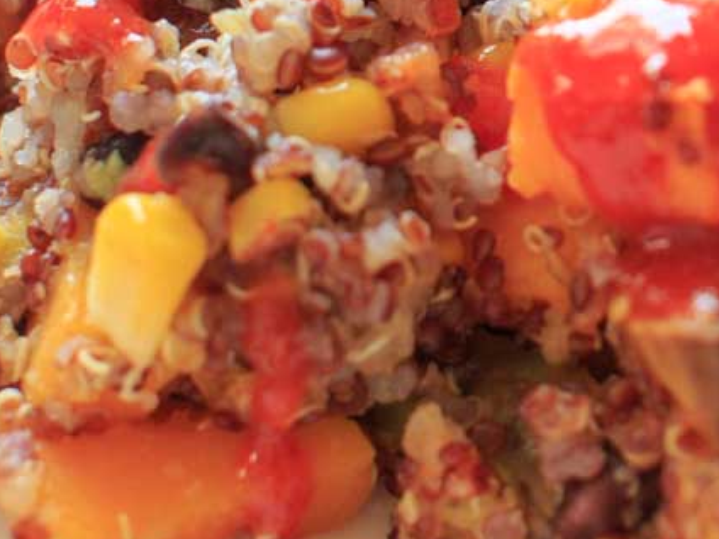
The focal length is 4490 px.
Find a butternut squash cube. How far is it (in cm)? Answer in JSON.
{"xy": [165, 499], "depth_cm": 33.0}
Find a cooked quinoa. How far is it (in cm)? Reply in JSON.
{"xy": [589, 141], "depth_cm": 32.5}
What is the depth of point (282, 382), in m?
0.330
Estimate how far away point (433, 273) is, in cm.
33.6
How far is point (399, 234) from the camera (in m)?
0.332
